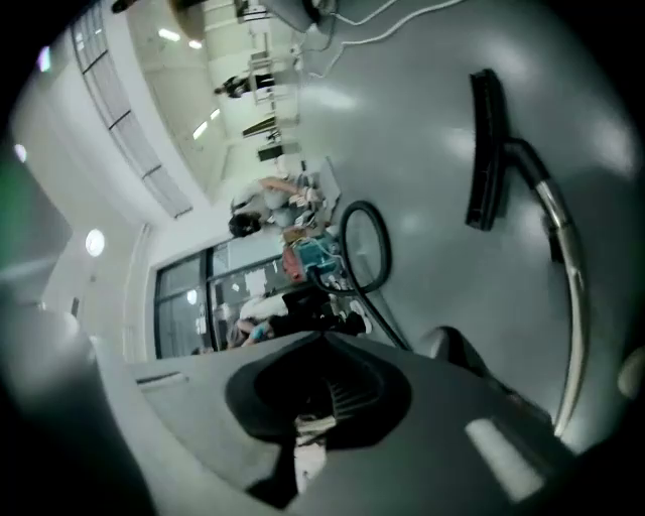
The estimated depth of the spot at [359, 245] from the camera is 798 millimeters.
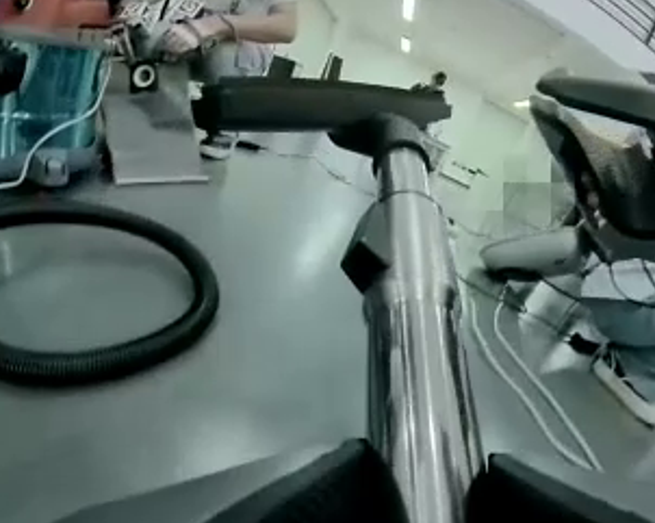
The estimated depth of the spot at [289, 365] from the camera is 480 millimeters.
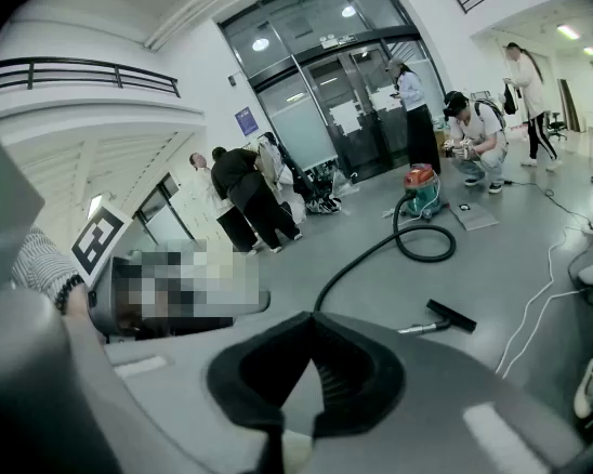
The estimated depth of the spot at [263, 115] from the camera is 2430 millimeters.
